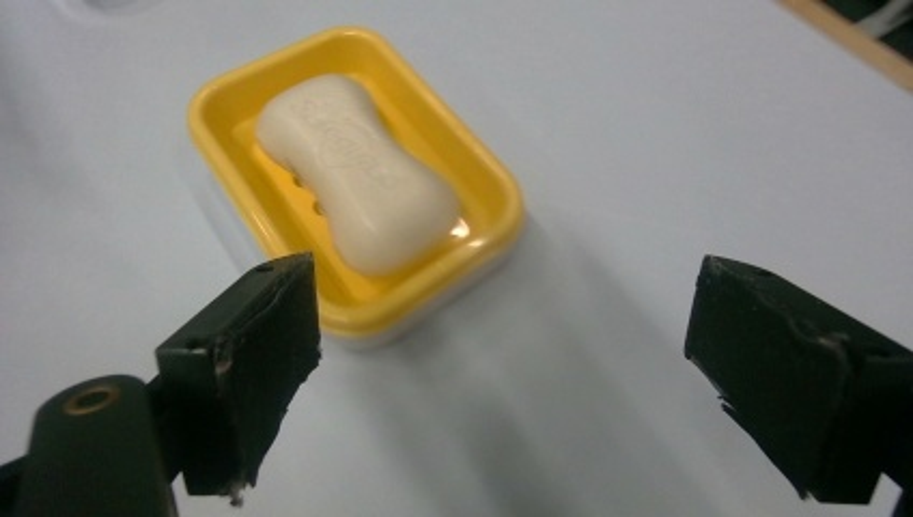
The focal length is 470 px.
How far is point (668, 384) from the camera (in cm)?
19.1
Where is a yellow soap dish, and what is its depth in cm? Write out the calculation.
Location: (489, 194)
Opposite edges: (257, 239), (445, 105)
Apparent span = sqrt((445 - 257)^2 + (239 - 105)^2) = 231 px
Real span ≈ 9.3 cm
Distance from the camera = focal length * real span / apparent span = 470 * 9.3 / 231 = 18.9 cm
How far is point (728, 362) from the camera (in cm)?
8.4
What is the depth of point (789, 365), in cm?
7.1
